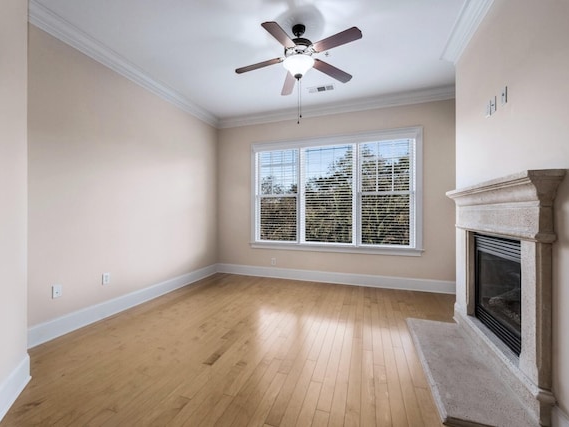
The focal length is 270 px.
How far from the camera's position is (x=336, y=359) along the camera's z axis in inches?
89.3

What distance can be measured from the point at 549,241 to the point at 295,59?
230 centimetres

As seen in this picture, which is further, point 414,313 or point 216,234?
point 216,234

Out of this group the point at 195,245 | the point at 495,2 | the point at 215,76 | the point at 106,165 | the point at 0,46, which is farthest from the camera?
the point at 195,245

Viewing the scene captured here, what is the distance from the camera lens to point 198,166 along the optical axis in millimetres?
4758

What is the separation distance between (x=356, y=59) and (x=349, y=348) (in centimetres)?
316

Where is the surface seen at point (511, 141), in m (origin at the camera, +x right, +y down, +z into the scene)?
(1.60, -0.51, 2.01)

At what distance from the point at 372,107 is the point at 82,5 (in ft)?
12.7

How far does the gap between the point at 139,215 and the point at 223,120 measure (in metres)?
2.65

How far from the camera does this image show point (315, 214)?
4867mm

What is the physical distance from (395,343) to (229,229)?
3562 millimetres

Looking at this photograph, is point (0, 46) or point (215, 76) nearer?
point (0, 46)

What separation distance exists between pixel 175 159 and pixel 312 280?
3039mm

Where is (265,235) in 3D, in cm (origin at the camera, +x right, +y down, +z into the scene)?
(-37, 42, 517)

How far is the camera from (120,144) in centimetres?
321

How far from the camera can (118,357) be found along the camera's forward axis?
2185 millimetres

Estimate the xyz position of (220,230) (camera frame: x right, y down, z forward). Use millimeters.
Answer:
(-1285, 338, 5351)

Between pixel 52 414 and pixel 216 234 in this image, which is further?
pixel 216 234

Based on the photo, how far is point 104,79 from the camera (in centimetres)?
301

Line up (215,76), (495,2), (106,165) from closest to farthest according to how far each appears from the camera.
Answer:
(495,2)
(106,165)
(215,76)

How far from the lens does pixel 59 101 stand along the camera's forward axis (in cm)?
252

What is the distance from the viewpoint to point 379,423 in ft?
5.19

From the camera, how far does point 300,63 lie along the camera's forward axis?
2550 mm
